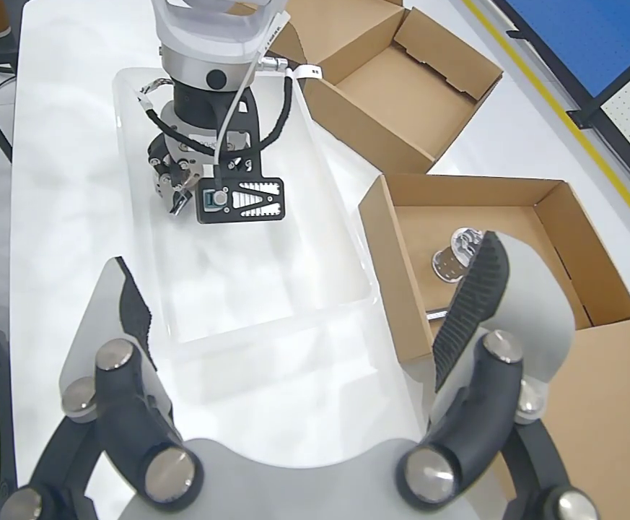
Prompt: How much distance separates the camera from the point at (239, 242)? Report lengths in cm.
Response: It's about 38.4 cm away.

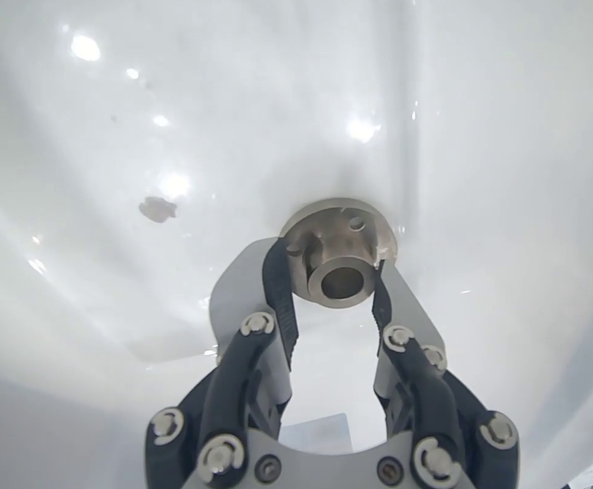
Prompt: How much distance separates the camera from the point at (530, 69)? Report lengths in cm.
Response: It's about 9.6 cm away.

